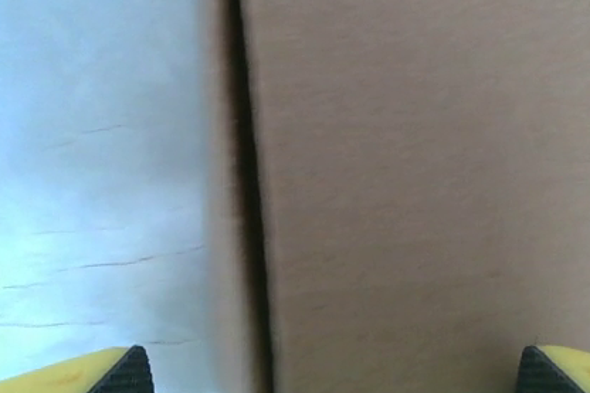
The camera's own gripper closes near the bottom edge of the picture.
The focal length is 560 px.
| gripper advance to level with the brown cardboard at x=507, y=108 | 4.2 centimeters. |
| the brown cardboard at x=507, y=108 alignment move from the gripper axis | Right 3.7 centimeters and up 3.2 centimeters. |
